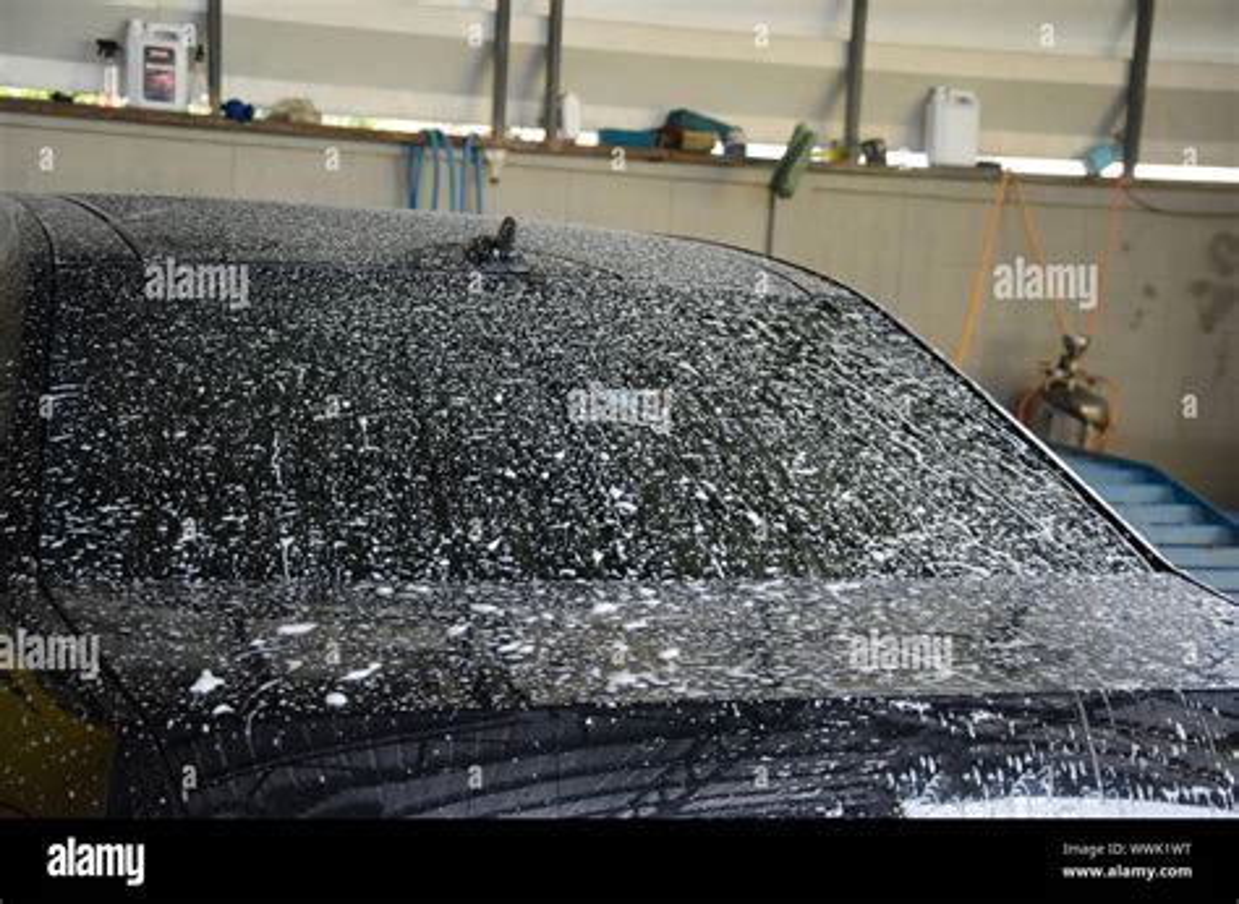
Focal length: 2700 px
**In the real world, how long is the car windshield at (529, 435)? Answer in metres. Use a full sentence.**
From one end to the other, the car windshield at (529, 435) is roughly 1.45 m.

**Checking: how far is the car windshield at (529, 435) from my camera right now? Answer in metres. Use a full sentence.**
In camera coordinates, the car windshield at (529, 435) has a depth of 3.57 m.

